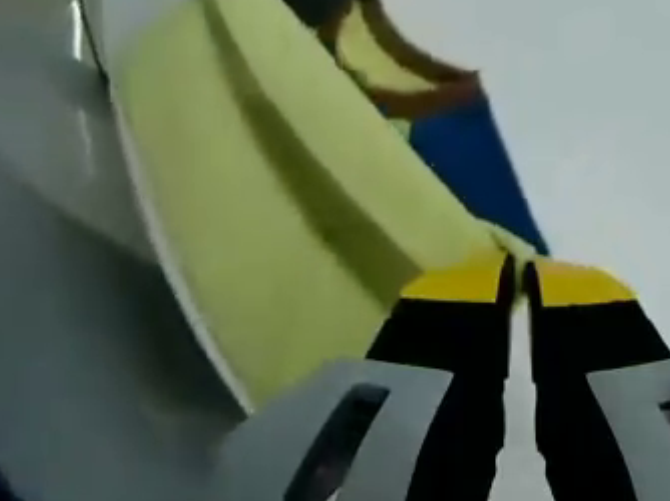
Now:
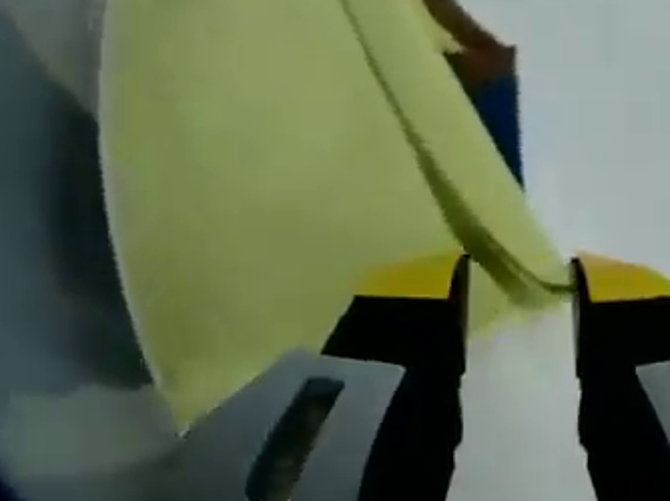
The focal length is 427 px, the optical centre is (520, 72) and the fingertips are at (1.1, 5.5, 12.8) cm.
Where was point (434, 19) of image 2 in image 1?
[403, 69]
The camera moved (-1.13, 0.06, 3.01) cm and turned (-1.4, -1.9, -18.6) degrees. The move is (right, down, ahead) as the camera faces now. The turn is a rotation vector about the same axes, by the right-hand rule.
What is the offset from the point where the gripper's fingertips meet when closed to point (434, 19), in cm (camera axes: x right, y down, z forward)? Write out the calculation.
Match in image 1: (403, 69)
Lens distortion: small
With the camera's turn undone = (403, 69) rotated by (1.4, 1.9, 18.6) degrees = (426, 24)
Shift in x = 426 − 434 = -8 px, too small to triangulate
Depth ≈ 23.5 cm
Right of the camera = (x − centre x) × depth / focal length = (434 − 520) × 23.5 / 427 = -4.7 cm
Down from the camera = (y − centre y) × depth / focal length = (19 − 72) × 23.5 / 427 = -2.9 cm
Offset = (right, down, depth) − fingertips = (-4.7, -2.9, 23.5) − (1.1, 5.5, 12.8) = (-5.8, -8.4, 10.7) cm
If I closed now, would that point be between the fingertips? no
